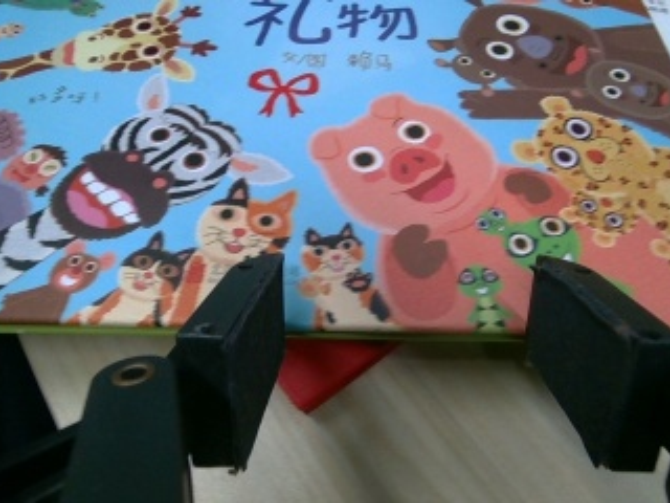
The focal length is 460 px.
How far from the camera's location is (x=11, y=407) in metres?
0.202

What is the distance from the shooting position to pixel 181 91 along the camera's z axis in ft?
0.478

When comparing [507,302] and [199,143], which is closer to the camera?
[507,302]

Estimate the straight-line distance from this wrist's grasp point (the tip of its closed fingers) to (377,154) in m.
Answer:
0.036

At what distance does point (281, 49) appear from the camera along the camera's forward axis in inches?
6.19

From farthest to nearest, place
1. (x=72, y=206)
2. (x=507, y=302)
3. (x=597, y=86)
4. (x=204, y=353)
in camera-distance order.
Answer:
(x=597, y=86) > (x=72, y=206) > (x=507, y=302) > (x=204, y=353)

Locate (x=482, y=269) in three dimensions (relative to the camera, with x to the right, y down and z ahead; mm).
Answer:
(34, 4, 102)

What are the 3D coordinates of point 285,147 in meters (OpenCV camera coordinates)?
(-0.014, -0.029, 0.128)

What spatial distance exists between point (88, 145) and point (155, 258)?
0.164 feet

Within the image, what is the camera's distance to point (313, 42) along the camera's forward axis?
159 mm

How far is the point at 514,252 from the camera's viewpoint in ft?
0.343

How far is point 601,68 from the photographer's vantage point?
14.8 cm

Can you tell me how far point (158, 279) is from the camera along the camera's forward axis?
0.105 metres

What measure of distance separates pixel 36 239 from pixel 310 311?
0.228ft

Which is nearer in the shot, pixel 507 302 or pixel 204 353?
pixel 204 353

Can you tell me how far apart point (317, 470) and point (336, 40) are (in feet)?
0.450

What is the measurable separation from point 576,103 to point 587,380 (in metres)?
0.100

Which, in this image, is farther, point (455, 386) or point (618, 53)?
point (618, 53)

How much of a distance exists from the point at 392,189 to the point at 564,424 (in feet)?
0.263

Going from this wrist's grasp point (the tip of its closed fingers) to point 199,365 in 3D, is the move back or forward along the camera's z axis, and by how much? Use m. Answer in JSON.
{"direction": "back", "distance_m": 0.046}

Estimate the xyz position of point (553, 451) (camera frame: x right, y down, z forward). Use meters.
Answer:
(0.059, 0.054, 0.118)

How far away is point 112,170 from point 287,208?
0.051 meters

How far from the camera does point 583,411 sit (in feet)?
0.236

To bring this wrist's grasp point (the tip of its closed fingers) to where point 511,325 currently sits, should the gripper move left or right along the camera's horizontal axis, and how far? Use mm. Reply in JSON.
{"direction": "right", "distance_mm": 23}

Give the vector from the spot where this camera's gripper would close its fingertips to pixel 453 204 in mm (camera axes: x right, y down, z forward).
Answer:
(15, -18, 2)

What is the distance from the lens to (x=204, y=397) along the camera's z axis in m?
0.067

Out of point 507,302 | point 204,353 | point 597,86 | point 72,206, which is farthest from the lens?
point 597,86
